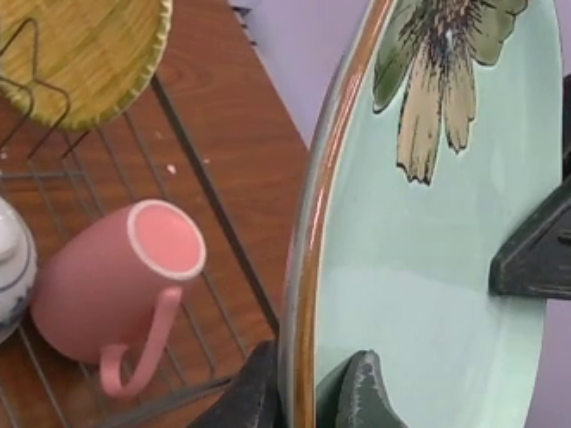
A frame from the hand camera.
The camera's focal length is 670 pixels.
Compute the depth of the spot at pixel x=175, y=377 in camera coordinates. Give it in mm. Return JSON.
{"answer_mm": 545}
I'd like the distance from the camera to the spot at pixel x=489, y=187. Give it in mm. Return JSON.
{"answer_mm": 216}
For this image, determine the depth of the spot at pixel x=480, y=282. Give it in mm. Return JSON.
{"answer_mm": 223}
